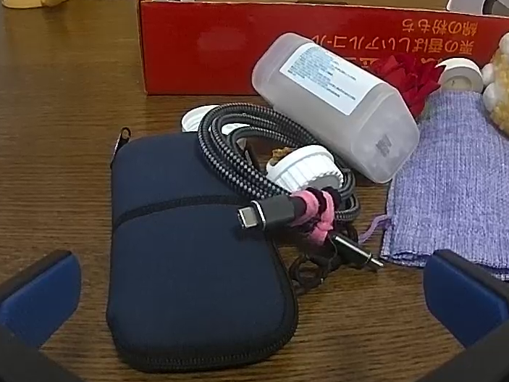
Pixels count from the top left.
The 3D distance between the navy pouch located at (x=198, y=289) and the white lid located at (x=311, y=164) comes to 86 mm.
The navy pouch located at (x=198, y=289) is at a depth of 194 mm.
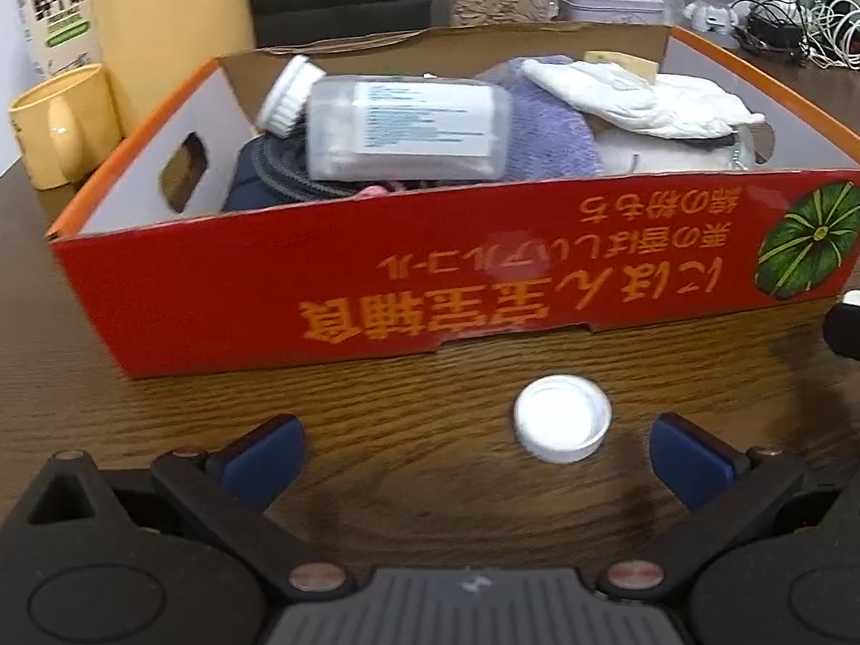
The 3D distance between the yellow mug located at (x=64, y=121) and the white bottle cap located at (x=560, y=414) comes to 379 mm.
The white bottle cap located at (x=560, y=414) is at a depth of 167 mm.
